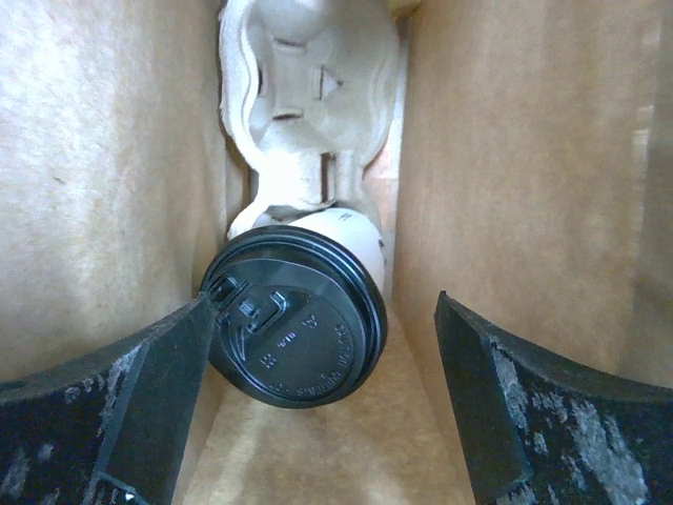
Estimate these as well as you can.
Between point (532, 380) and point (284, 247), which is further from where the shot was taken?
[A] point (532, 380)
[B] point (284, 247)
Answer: [B]
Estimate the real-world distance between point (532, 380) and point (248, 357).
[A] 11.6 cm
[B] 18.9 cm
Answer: [A]
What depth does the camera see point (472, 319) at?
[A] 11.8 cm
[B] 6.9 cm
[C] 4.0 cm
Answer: [A]
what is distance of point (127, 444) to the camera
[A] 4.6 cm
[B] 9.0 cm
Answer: [B]
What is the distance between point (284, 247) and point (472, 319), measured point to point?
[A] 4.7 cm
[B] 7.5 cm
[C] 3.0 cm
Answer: [B]
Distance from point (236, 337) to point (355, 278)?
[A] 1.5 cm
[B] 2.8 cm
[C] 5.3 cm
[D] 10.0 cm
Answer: [C]
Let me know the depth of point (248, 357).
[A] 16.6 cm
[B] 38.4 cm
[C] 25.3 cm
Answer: [A]
